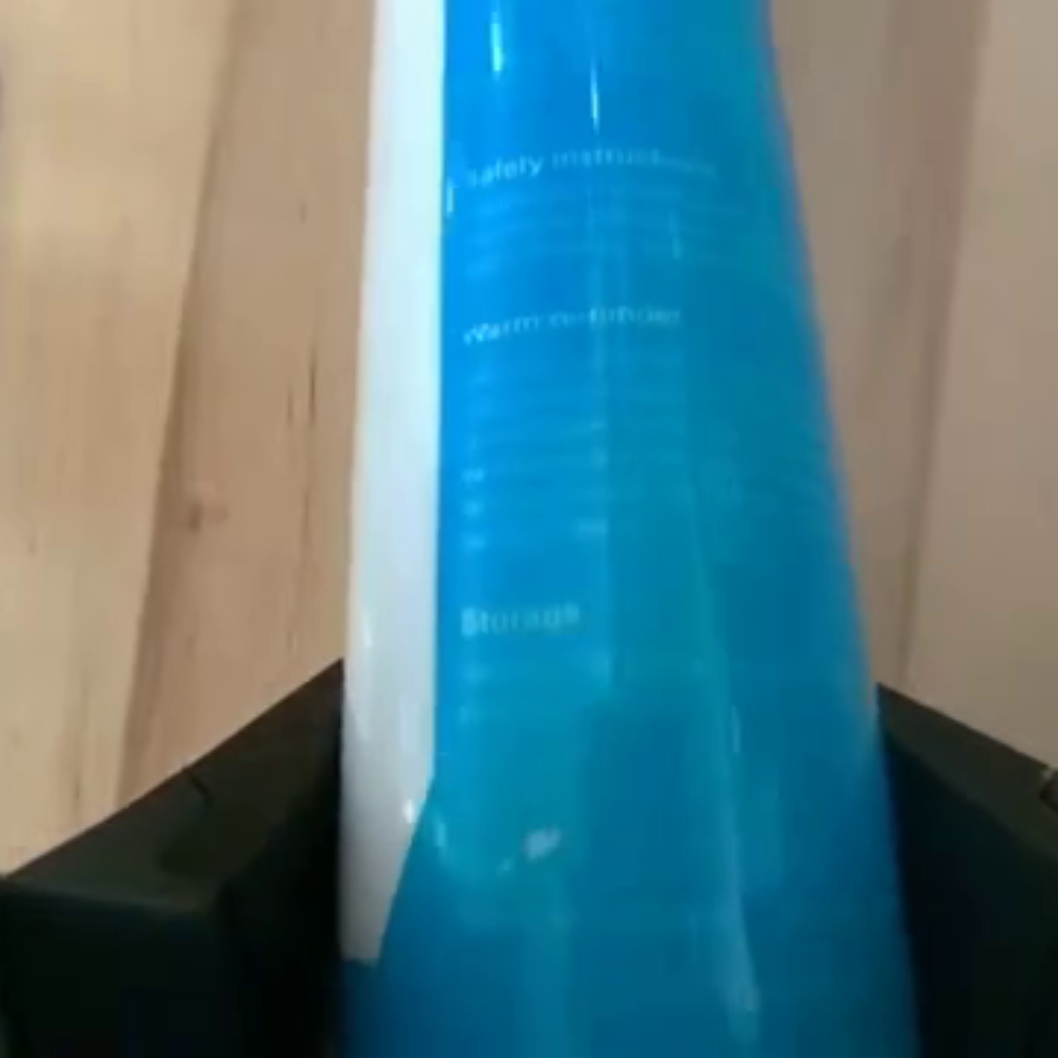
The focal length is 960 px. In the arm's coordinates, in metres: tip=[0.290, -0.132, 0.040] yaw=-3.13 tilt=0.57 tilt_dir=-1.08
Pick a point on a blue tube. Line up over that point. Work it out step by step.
Blue tube: pixel (645, 912)
Where the gripper would land: (591, 703)
Gap right in the image: about 0.013 m
Gap up in the image: about -0.013 m
Image right, in the arm's axes = (cos(yaw), sin(yaw)) = (cos(-3.13), sin(-3.13)) = (-1.000, -0.012)
Image up, in the arm's axes = (-sin(yaw), cos(yaw)) = (0.012, -1.000)
Move = gap right * image right + gap up * image up = 0.013 * (-1.000, -0.012) + (-0.013) * (0.012, -1.000) = (-0.013, 0.013) m
New position = tip + move = (0.290, -0.132) + (-0.013, 0.013) = (0.277, -0.119) m
Distance to move = sqrt((-0.013)^2 + 0.013^2) = 0.018 m
Lined up to begin with (within 0.02 m)? 0.018 < 0.02, so yes
